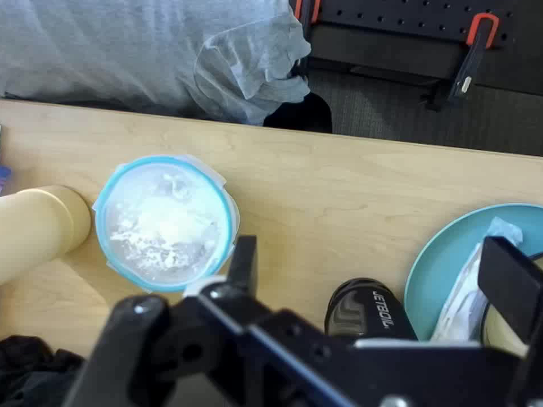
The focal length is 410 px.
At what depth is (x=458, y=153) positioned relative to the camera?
0.531 metres

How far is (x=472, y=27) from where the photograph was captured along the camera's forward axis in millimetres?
511

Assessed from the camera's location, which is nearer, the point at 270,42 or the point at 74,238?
the point at 270,42

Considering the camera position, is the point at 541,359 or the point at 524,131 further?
the point at 524,131

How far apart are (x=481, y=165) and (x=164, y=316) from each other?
1.719 ft

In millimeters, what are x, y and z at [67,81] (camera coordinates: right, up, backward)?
(-262, 158, -547)

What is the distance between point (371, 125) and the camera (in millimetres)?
1364

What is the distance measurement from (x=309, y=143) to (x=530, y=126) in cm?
110.5

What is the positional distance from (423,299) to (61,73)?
556 mm

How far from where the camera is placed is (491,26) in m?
0.509

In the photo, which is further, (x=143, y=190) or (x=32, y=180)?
(x=32, y=180)

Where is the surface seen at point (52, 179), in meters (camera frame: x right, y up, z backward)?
(-0.304, 0.033, -0.591)

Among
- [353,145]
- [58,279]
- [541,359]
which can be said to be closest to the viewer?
[541,359]

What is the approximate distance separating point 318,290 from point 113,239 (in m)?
0.275

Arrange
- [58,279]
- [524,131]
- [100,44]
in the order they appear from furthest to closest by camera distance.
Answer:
[524,131] → [58,279] → [100,44]

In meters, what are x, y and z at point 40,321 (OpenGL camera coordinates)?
(-0.342, -0.175, -0.631)

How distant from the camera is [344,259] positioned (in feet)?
1.853

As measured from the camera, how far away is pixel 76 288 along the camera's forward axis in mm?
616

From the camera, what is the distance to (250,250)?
143 mm

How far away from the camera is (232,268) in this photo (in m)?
0.132

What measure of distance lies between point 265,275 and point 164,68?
299 mm

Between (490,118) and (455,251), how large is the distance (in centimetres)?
96.4

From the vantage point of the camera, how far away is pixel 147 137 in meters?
0.570
